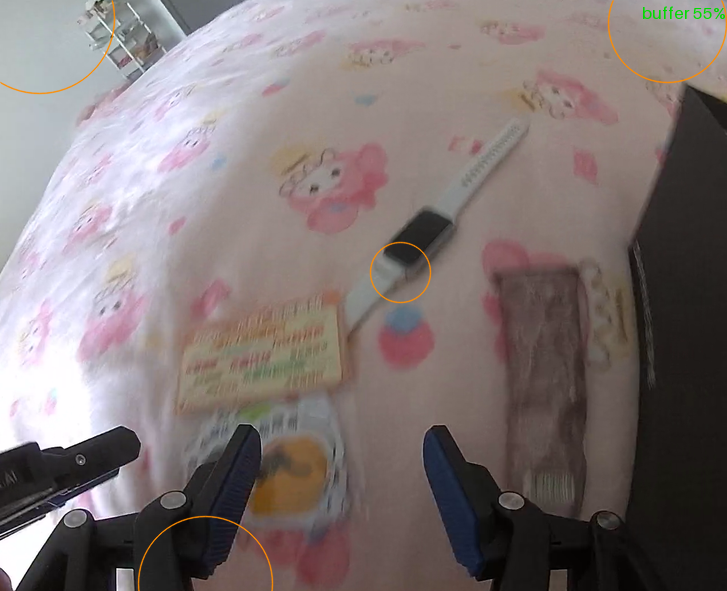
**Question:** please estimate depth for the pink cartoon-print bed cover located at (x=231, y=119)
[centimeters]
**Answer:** 33.2

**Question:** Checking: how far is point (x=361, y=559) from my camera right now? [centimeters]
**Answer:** 12.1

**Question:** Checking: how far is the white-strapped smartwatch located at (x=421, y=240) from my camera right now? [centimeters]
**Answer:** 19.4

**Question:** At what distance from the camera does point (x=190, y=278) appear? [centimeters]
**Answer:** 22.7

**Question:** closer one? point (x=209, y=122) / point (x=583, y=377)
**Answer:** point (x=583, y=377)

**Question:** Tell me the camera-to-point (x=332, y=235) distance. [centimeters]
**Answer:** 21.2

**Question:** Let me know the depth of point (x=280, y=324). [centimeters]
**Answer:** 19.0

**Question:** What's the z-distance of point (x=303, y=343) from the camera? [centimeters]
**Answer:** 18.1

